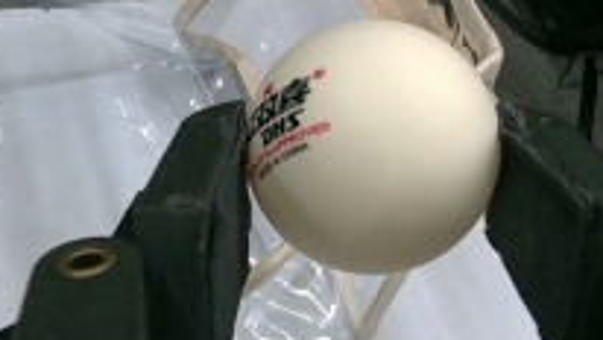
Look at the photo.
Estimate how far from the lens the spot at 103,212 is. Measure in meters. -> 0.362 m
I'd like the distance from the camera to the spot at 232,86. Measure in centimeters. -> 43.1 cm
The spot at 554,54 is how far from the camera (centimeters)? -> 157.8 cm
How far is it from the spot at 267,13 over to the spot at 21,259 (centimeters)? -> 24.4 cm
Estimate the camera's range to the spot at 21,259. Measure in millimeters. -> 337 mm
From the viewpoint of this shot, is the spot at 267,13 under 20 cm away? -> no
